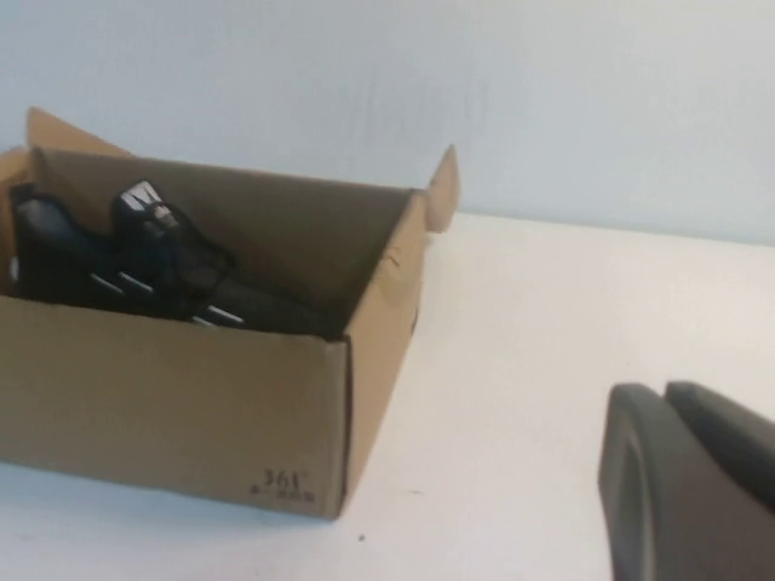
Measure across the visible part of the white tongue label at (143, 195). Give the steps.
Real span ~ 2.1 cm
Edges: (129, 205), (153, 189)
Span in the image = sqrt((153 - 129)**2 + (205 - 189)**2) = 29 px
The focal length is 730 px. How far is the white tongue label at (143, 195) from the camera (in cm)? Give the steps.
Depth = focal length * real span / span in the image = 730 * 2.1 / 29 = 52.9 cm
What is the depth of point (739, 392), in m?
0.531
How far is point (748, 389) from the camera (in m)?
0.537
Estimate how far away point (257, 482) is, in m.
0.398
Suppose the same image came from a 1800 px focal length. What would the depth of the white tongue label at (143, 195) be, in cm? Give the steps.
Depth = focal length * real span / span in the image = 1800 * 2.1 / 29 = 130.3 cm
